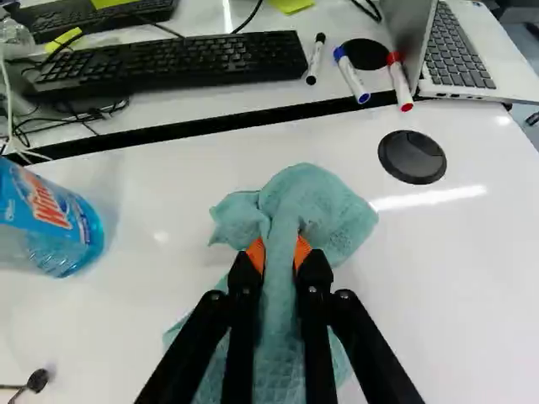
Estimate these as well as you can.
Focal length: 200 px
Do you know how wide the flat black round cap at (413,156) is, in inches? 3.6
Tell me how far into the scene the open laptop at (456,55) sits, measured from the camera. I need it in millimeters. 326
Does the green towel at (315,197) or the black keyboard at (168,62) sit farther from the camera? black keyboard
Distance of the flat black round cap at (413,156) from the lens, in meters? 0.271
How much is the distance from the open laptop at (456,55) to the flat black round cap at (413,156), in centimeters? 22.7
